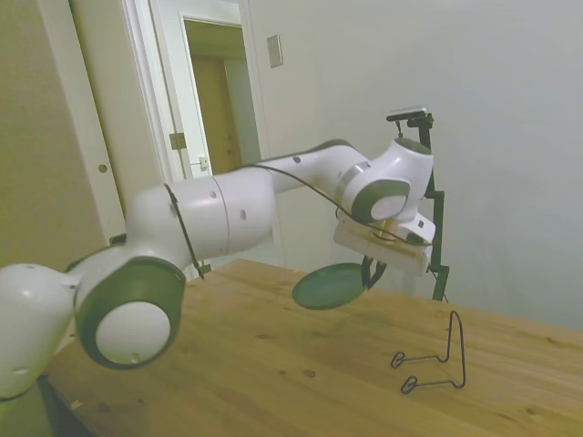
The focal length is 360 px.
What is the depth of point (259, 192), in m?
0.462
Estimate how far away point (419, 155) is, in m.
0.566
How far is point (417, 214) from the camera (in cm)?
67.6
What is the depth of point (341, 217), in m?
0.719
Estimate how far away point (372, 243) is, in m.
0.713
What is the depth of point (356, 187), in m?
0.549
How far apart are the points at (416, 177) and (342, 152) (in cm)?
12.8
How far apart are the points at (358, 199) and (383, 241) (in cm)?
18.6
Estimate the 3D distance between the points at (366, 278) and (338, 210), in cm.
16.5
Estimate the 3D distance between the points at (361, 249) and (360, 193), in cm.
21.9
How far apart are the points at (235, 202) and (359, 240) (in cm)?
36.0
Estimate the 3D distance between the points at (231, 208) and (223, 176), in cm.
5.5
